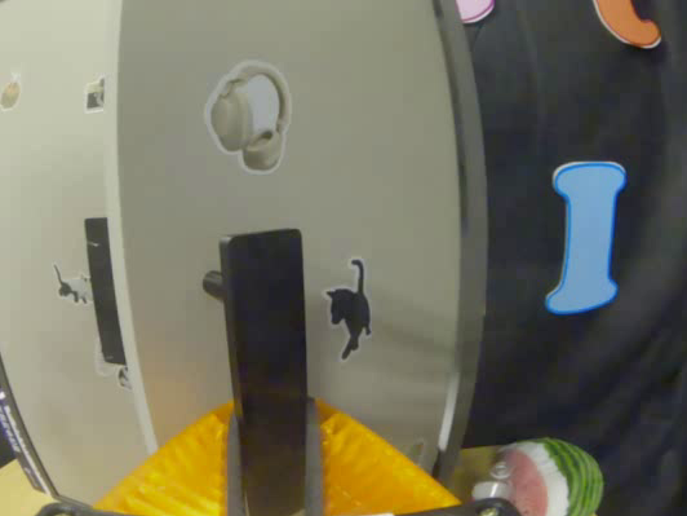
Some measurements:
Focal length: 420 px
* **Euclidean the watermelon-slice toy at column 546, row 486–the spot at column 537, row 26:** 92 centimeters.
* **closest to lens, the watermelon-slice toy at column 546, row 486 or the spot at column 74, row 95:** The spot at column 74, row 95.
* **true distance the spot at column 74, row 95 to the spot at column 555, row 313:** 84 centimeters.
* **camera depth of the spot at column 38, row 497:** 48 centimeters.
* **the spot at column 555, row 313 camera depth:** 73 centimeters.
* **distant one of the spot at column 526, row 26, the spot at column 583, row 398:** The spot at column 583, row 398.
